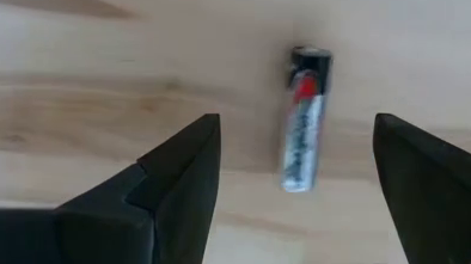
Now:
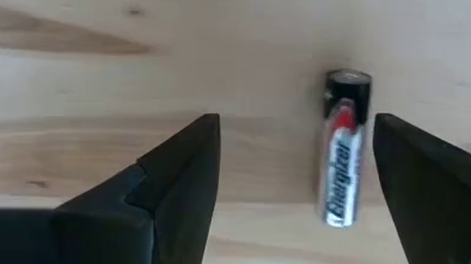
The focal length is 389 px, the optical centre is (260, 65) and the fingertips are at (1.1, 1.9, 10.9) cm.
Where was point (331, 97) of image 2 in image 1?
[295, 69]
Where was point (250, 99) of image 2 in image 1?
[219, 68]
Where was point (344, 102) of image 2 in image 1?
[308, 73]
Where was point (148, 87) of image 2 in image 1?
[126, 51]
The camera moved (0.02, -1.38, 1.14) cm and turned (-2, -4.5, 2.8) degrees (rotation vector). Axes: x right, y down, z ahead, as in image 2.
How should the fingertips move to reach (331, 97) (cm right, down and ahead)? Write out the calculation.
Match in image 1: (295, 69)
Lens distortion: small
Without the rotation = (295, 69) rotated by (2, 4.5, -2.8) degrees = (326, 53)
Shift in y = 53 - 97 = -44 px
Pixels from centre = 53 - 65 = -12 px
Depth = (focal length · move down - pixels from centre · move ahead) / shift = (389 · (-1.38) - (-12) · 1.14) / (-44) = (-536.82 - (-13.68)) / (-44) = -523.14 / (-44) = 11.9 cm
Right of the camera = (x - centre x) · depth / focal length = (331 - 260) · 11.9 / 389 = 2.2 cm
Down from the camera = (y - centre y) · depth / focal length = (97 - 65) · 11.9 / 389 = 1.0 cm
From the fingertips = (right, down, depth) - fingertips = (2.2, 1.0, 11.9) - (1.1, 1.9, 10.9) = (1.1, -0.9, 1.0) cm
Between the fingers? maybe
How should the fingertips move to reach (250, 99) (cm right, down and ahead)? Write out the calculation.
Match in image 1: (219, 68)
Lens distortion: small
Without the rotation = (219, 68) rotated by (2, 4.5, -2.8) degrees = (250, 56)
Shift in y = 56 - 99 = -43 px
Pixels from centre = 56 - 65 = -9 px
Depth = (focal length · move down - pixels from centre · move ahead) / shift = (389 · (-1.38) - (-9) · 1.14) / (-43) = (-536.82 - (-10.26)) / (-43) = -526.56 / (-43) = 12.2 cm
Right of the camera = (x - centre x) · depth / focal length = (250 - 260) · 12.2 / 389 = -0.3 cm
Down from the camera = (y - centre y) · depth / focal length = (99 - 65) · 12.2 / 389 = 1.1 cm
From the fingertips = (right, down, depth) - fingertips = (-0.3, 1.1, 12.2) - (1.1, 1.9, 10.9) = (-1.4, -0.8, 1.3) cm
Between the fingers? no
